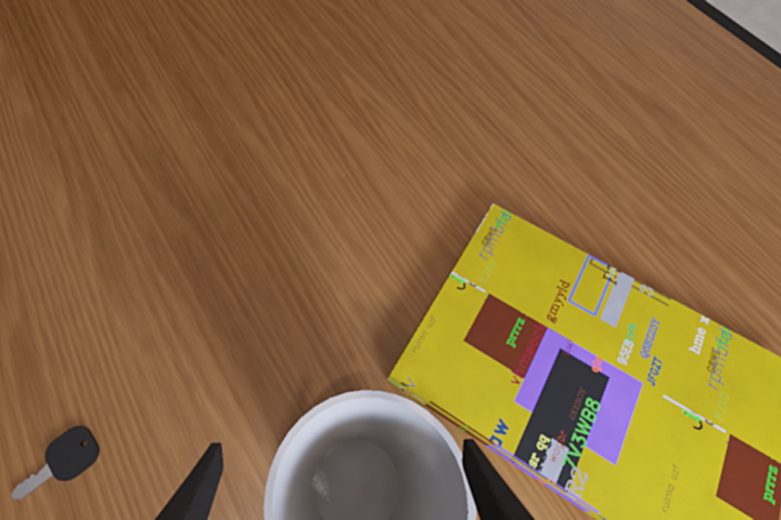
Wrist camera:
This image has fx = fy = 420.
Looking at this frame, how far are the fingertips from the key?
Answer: 23.2 centimetres
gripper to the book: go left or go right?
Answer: Right
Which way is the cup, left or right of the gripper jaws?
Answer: Right
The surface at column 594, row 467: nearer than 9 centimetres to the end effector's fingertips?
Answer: No
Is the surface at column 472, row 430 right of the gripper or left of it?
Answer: Right
